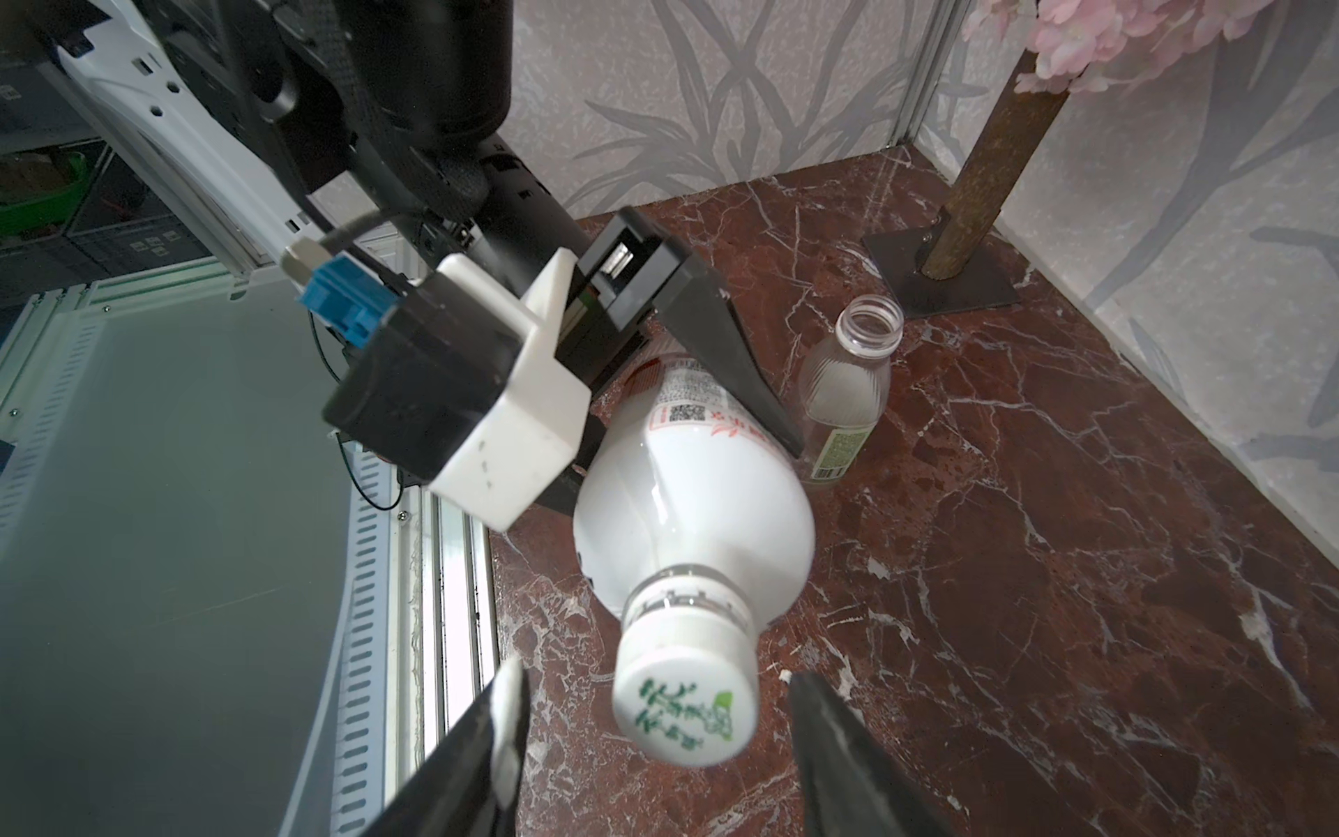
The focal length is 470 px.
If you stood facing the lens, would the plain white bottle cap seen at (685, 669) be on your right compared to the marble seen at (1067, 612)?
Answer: Yes
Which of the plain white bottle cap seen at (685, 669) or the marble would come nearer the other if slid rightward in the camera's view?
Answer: The plain white bottle cap
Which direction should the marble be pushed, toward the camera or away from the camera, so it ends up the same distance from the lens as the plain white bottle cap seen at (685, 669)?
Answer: Toward the camera
